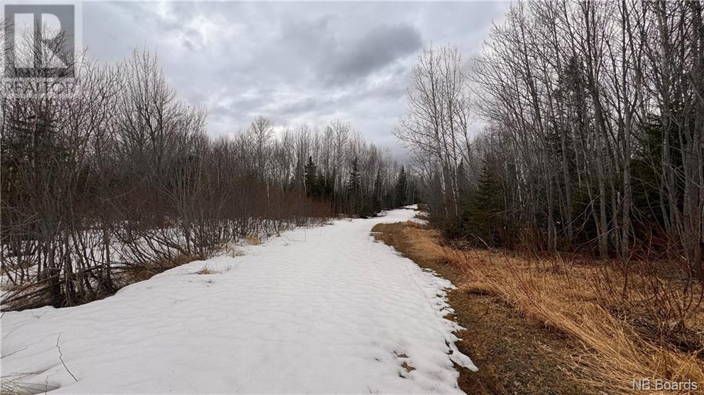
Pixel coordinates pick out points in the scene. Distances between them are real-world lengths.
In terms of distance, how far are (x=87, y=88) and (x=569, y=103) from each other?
11250 millimetres

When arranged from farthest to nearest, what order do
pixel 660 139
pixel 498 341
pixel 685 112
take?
pixel 660 139 > pixel 685 112 > pixel 498 341

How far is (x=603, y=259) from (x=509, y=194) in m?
5.89

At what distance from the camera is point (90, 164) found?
4797 millimetres

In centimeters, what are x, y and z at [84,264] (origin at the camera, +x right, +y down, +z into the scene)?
(-466, 117, 448)

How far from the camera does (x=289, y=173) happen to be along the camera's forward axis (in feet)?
116

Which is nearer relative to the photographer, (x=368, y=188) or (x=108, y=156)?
(x=108, y=156)

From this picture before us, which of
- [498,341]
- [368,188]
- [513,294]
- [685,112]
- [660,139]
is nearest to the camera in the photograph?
[498,341]

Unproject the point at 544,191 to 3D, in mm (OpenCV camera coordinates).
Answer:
(7012, -225, 9375)

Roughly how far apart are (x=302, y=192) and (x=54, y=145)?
638 inches

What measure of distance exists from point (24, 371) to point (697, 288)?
289 inches

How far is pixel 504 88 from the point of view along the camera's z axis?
859 centimetres

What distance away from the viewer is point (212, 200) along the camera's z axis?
8.31m

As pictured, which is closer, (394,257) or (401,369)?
(401,369)

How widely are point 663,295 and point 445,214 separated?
11280mm

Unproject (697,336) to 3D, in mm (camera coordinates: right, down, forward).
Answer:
(3258, 1316, 2432)

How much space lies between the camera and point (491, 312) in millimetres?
3670

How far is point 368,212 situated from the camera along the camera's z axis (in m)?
36.9

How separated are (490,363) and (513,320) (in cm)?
111

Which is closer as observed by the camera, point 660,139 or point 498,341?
point 498,341

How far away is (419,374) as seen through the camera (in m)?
2.28

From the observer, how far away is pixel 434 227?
15984mm

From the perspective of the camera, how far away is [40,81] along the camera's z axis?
4.48 metres
